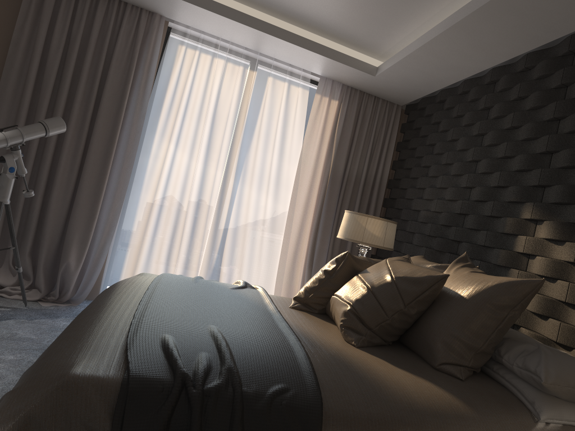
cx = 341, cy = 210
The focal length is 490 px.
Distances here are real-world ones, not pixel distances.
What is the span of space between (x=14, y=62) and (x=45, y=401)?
3486 millimetres

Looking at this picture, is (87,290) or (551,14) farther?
(87,290)

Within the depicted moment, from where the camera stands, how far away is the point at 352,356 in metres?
1.94

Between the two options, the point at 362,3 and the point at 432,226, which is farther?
the point at 432,226

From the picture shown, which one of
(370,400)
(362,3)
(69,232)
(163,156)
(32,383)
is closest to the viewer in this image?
(32,383)

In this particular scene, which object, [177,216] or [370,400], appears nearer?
[370,400]

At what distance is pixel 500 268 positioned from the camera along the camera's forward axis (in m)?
3.03

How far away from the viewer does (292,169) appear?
15.9 ft

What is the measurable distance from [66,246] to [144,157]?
0.95m

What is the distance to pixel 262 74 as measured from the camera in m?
4.64

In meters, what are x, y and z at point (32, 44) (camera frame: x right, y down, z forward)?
(-2.41, -1.30, 3.86)

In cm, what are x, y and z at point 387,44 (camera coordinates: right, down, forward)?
(39, -140, 415)

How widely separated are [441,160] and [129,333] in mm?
3064

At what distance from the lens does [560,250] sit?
2.57 meters

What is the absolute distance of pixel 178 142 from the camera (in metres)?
4.37

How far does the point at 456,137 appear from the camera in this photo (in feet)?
12.9

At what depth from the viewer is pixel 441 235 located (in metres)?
3.83

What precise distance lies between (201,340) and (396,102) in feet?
13.1

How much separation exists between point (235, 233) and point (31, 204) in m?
1.65

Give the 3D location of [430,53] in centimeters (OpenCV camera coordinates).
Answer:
(65, -116, 364)

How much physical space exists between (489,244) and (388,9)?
1.79 metres

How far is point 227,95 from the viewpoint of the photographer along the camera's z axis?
4.48 meters

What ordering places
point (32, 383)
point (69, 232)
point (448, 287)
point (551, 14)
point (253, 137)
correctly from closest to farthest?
point (32, 383) < point (448, 287) < point (551, 14) < point (69, 232) < point (253, 137)
